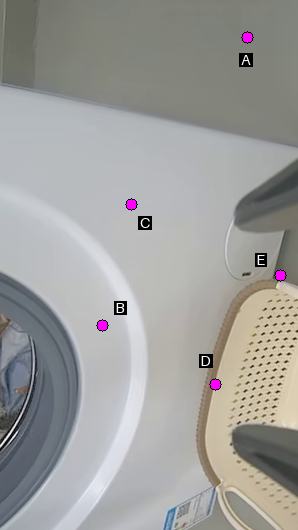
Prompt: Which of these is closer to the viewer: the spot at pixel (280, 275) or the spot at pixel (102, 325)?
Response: The spot at pixel (102, 325)

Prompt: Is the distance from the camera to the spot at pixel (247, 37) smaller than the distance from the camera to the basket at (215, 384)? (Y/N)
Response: N

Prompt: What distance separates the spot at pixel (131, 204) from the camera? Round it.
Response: 48 cm

